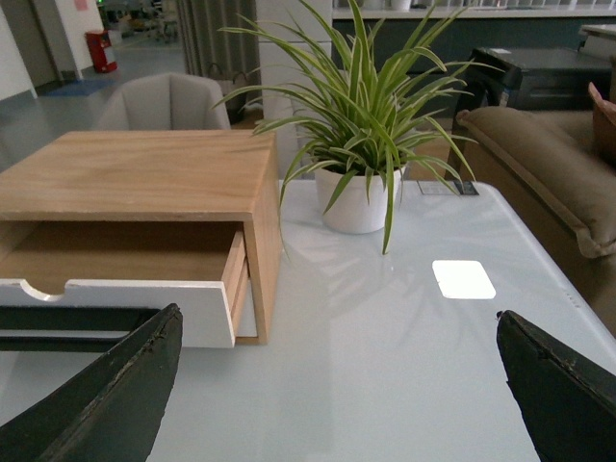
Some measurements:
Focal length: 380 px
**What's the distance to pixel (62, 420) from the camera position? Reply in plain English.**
It's roughly 6.1 centimeters from the lens.

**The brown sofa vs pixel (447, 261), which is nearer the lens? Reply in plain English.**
Going with pixel (447, 261).

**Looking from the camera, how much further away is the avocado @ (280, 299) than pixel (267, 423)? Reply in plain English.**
This photo doesn't show any avocado.

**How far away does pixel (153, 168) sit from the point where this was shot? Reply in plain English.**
I'd say 49.3 centimeters.

